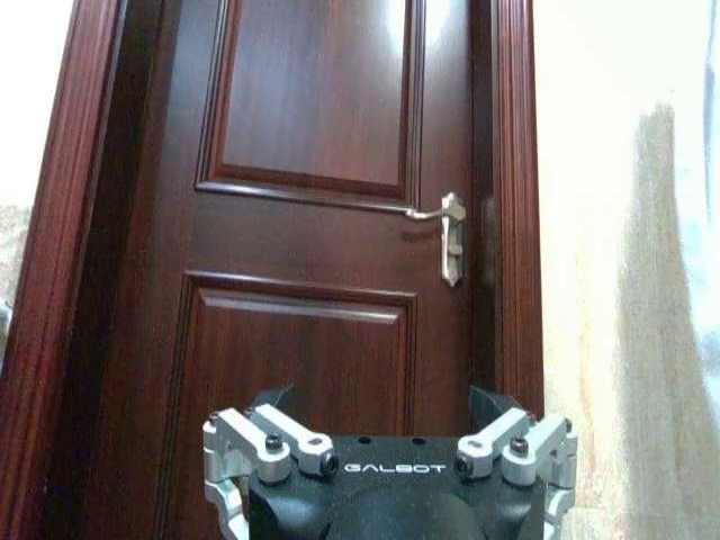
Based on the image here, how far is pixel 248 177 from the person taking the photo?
2.423 feet

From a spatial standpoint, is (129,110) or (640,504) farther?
(129,110)

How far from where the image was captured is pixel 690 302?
0.674 metres

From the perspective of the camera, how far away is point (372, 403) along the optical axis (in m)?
0.697

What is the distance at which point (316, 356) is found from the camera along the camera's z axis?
70.1 cm

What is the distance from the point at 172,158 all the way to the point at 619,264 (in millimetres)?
870

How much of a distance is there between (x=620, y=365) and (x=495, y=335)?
0.226 metres

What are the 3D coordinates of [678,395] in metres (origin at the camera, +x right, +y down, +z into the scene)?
(0.549, 0.161, 0.644)

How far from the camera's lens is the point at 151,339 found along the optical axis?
2.206ft

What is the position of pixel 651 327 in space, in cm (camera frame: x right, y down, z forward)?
(51.5, 7.4, 66.0)

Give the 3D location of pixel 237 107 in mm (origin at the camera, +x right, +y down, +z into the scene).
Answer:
(-268, -258, 758)

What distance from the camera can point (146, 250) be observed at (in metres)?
0.694

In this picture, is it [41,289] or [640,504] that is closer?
[41,289]

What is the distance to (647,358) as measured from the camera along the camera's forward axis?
65.0cm

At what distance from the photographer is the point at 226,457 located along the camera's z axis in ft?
0.527

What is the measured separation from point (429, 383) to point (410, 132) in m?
0.396

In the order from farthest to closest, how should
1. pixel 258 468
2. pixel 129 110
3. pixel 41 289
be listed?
1. pixel 129 110
2. pixel 41 289
3. pixel 258 468

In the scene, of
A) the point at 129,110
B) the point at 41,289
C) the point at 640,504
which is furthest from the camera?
the point at 129,110

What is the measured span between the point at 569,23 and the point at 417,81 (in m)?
0.315

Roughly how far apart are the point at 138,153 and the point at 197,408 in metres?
0.387

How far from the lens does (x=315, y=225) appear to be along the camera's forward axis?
737mm

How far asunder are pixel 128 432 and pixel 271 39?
646mm
